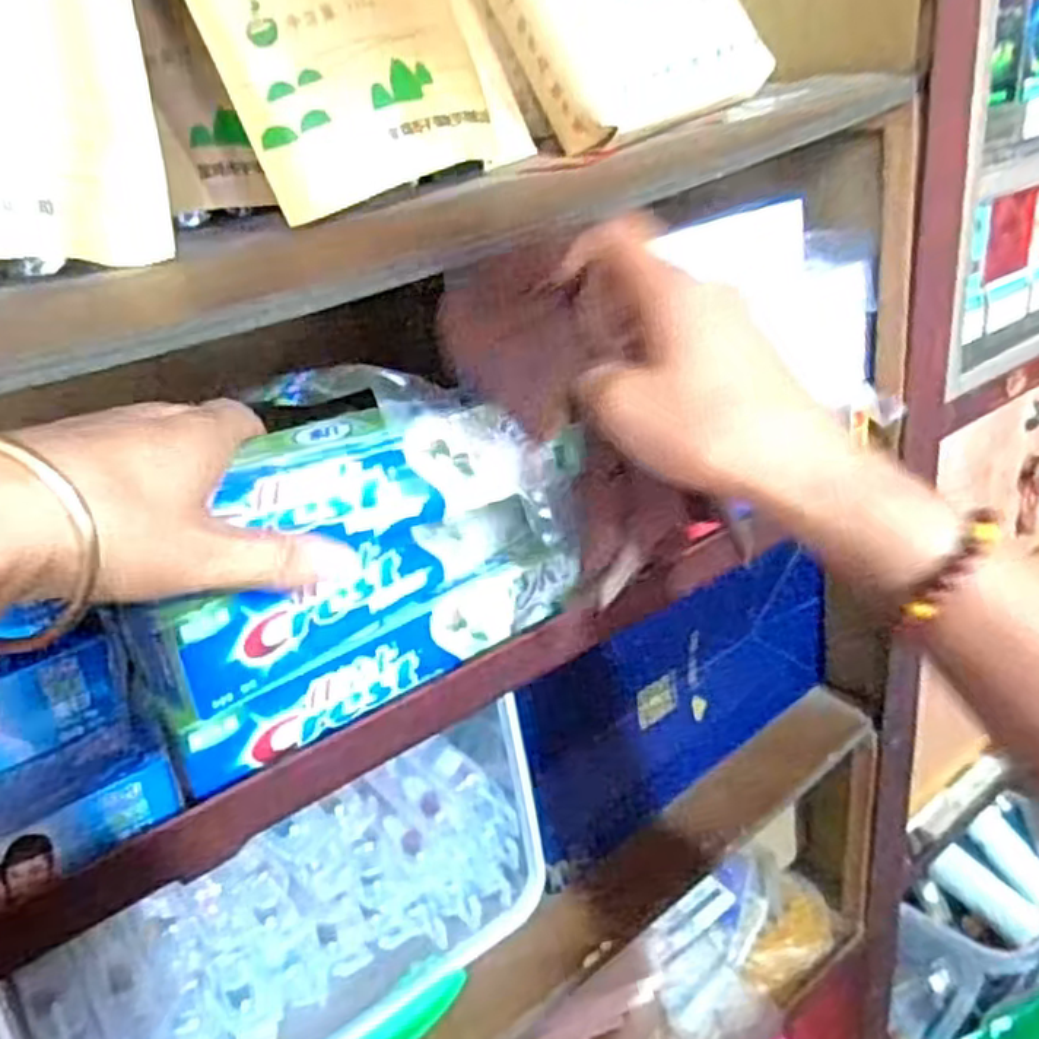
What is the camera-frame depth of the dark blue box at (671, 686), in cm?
59.5
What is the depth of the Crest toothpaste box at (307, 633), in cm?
36.9
